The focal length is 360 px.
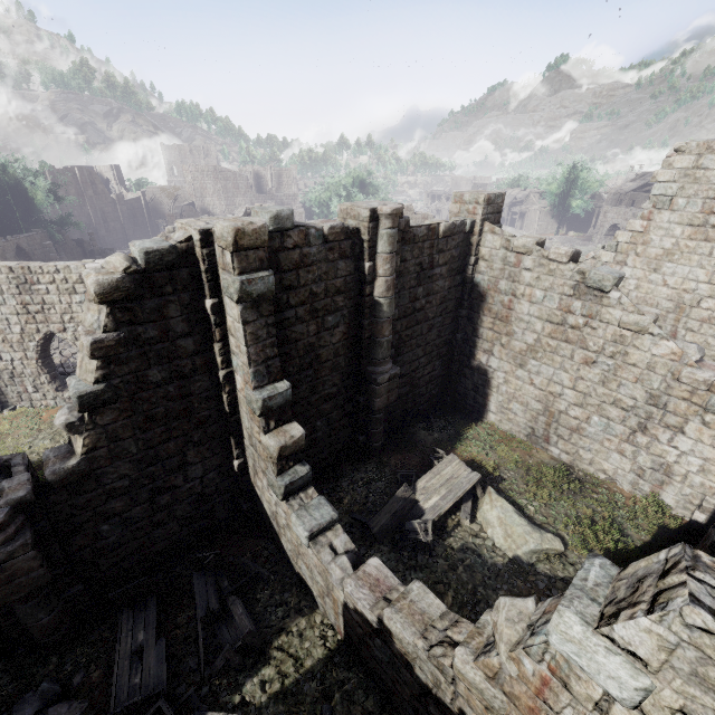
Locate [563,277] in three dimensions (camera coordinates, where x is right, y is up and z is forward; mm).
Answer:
(6225, 2412, 10797)

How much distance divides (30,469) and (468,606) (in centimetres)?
976

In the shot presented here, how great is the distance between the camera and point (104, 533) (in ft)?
26.1

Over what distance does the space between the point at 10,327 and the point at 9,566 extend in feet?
42.1

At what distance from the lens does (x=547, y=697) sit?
11.3ft

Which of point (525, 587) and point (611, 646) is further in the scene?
point (525, 587)

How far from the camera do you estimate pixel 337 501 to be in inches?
435

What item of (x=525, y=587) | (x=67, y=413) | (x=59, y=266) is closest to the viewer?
(x=67, y=413)

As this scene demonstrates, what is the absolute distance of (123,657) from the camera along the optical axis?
7215 mm

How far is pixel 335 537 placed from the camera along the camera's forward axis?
7.53 metres

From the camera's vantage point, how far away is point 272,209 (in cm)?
767

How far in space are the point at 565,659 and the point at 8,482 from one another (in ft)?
29.4

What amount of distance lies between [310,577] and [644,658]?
691cm

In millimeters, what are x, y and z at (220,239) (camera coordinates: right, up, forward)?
(-2520, 2170, 6582)

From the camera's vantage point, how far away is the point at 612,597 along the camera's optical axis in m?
2.97

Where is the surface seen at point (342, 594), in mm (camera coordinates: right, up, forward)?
(-287, -4511, 6793)

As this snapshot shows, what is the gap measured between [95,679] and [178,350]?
22.2 feet

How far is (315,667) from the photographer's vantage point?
23.7 ft

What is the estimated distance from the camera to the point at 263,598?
27.9 ft

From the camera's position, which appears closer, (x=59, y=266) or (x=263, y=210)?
(x=263, y=210)

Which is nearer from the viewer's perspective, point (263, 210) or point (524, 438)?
point (263, 210)

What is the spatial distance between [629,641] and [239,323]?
679 cm

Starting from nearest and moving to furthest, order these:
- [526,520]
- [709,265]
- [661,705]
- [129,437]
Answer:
[661,705] → [129,437] → [526,520] → [709,265]
